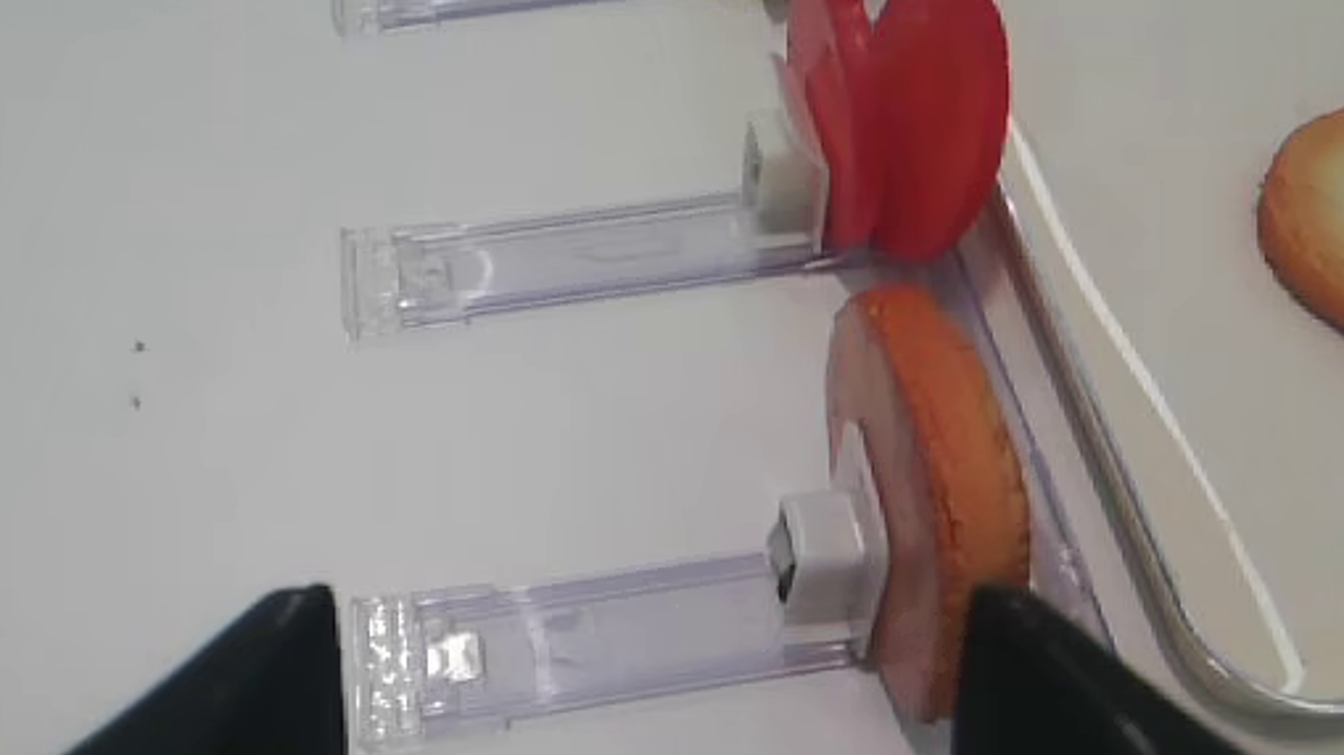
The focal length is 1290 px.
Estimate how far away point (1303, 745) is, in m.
0.314
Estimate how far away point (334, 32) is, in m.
0.472
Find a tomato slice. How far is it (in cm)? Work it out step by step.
Position in the image: (938, 38)
Opposite edges: (877, 114), (1007, 114)
Span in pixels = 1007 - 877 = 130 px
Physical span ≈ 3.4 cm
Depth = focal length * physical span / span in pixels = 1290 * 3.4 / 130 = 33.7 cm
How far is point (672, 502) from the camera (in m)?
0.357
